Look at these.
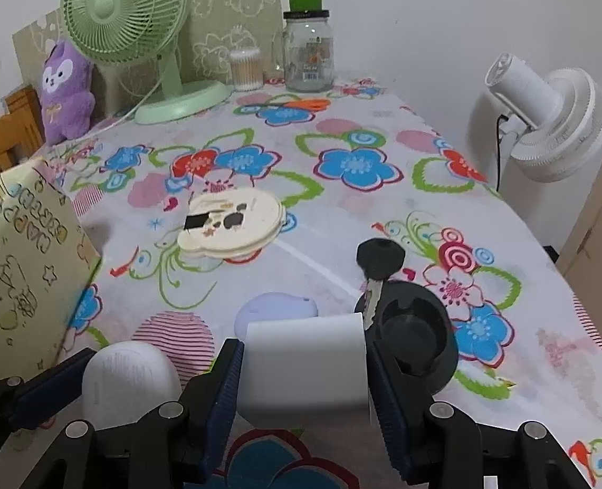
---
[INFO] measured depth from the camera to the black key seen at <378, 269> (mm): 193
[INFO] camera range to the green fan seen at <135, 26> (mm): 314
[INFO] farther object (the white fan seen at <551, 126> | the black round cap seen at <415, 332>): white fan
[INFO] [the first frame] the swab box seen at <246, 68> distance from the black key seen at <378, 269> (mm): 465
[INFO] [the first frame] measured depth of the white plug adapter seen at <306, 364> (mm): 102
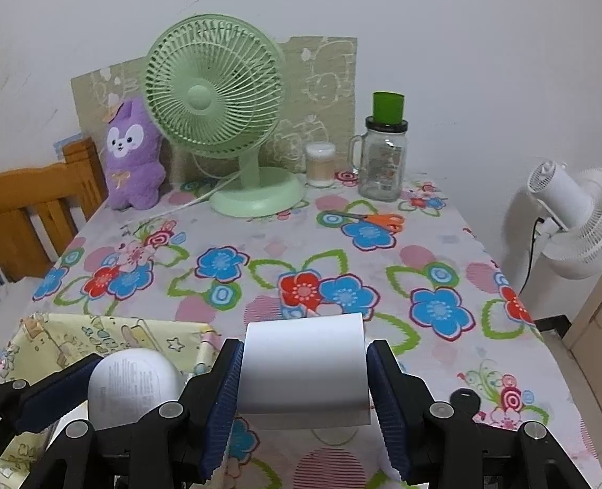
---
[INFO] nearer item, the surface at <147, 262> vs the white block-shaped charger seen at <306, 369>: white block-shaped charger seen at <306, 369>
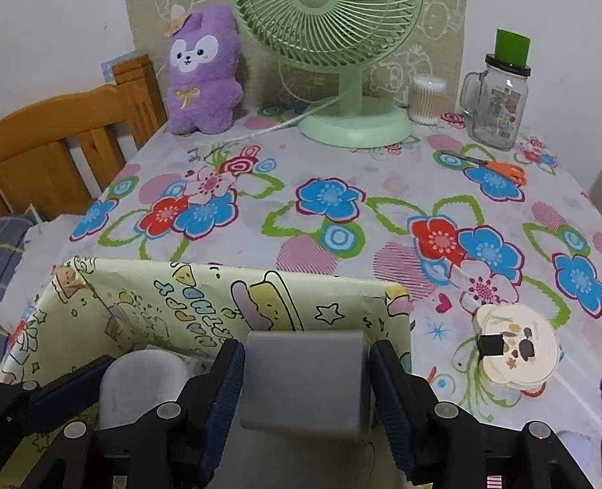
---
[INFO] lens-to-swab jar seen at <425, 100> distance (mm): 446
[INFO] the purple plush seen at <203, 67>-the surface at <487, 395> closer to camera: surface at <487, 395>
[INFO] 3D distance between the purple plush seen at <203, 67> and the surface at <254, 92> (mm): 134
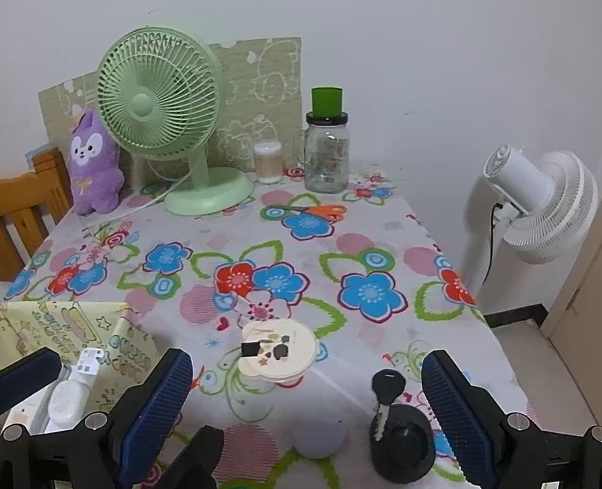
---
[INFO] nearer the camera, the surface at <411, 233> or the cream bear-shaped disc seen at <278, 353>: cream bear-shaped disc seen at <278, 353>
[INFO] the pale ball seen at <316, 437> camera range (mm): 226
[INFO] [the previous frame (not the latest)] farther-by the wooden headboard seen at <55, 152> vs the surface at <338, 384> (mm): 500
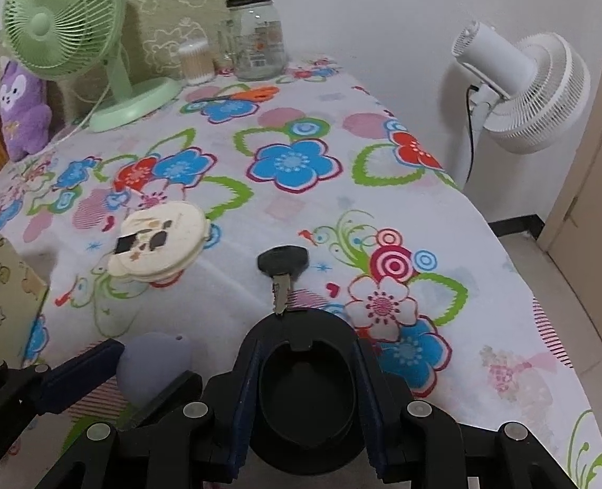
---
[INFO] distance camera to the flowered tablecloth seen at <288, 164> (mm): 275
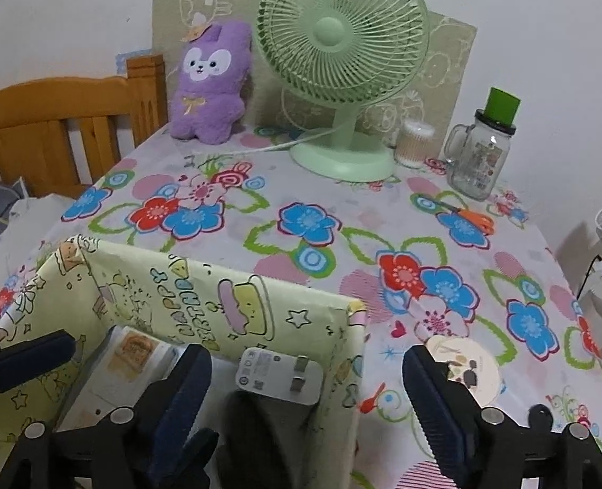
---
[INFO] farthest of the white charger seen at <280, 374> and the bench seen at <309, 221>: bench
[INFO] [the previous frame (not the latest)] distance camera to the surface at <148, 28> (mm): 453
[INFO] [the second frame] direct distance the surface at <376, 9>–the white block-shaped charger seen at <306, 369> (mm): 624
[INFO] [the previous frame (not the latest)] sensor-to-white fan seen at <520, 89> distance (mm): 453
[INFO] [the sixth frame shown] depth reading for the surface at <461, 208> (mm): 448
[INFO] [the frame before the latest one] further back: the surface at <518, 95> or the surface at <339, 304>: surface at <518, 95>
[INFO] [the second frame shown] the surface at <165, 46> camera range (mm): 346
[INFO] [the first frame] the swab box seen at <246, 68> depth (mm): 499
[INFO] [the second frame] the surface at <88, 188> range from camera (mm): 602
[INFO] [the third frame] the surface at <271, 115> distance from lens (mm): 517
